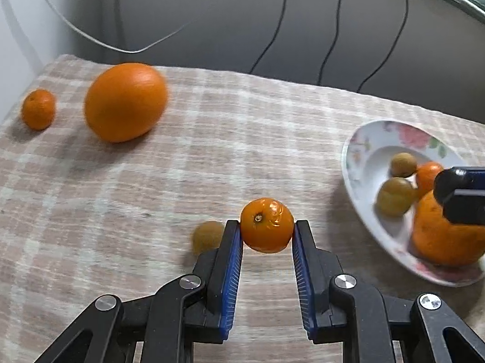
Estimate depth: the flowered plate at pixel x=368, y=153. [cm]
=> Around 24.2 cm.
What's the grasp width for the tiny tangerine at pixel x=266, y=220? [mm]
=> The tiny tangerine at pixel x=266, y=220: about 22 mm.
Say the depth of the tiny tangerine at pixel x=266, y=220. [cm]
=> Close to 11.0 cm.
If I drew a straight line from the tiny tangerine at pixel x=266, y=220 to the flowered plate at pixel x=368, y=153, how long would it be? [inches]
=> I get 6.4 in.
